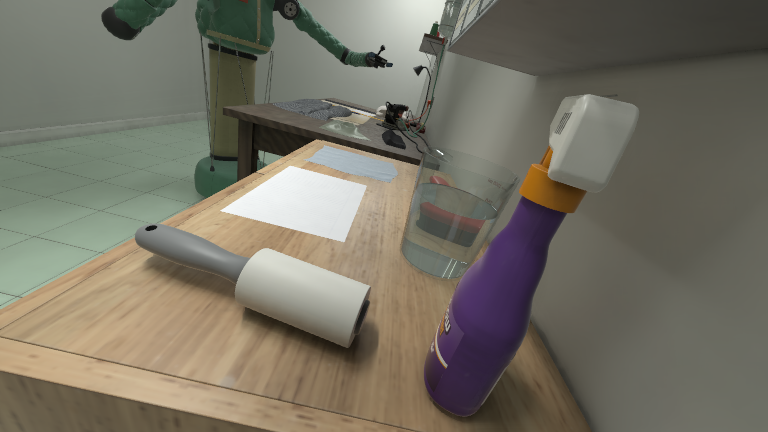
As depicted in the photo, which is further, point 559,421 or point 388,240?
point 388,240

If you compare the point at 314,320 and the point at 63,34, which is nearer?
the point at 314,320

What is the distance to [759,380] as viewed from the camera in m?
0.142

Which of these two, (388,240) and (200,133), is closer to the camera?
(388,240)

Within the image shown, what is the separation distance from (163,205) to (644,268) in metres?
2.212

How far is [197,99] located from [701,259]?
179.86 inches

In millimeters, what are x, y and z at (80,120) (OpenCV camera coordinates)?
(-2559, -805, 2318)

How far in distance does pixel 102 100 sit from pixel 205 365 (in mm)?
3471

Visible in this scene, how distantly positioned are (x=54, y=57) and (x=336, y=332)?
3.288 m

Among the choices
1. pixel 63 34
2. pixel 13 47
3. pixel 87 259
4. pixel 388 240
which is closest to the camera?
pixel 388 240

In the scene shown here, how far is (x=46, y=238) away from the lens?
127.6 centimetres

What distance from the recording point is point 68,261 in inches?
47.03

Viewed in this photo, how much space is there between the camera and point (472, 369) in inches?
7.11

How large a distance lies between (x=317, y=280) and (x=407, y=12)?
154.21 inches

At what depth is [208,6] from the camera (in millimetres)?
1577

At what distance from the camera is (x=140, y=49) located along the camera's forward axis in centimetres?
266.9

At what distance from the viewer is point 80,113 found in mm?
2305

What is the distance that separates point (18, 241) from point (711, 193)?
212.1 centimetres

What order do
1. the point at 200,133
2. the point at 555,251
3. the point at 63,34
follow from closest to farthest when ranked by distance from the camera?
the point at 555,251
the point at 63,34
the point at 200,133

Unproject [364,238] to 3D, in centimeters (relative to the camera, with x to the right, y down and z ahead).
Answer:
(-2.8, 3.3, 39.9)

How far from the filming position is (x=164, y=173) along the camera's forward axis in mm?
2119

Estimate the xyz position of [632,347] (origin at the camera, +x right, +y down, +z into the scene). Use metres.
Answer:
(0.187, 0.099, 0.207)

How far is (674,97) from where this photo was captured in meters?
0.225
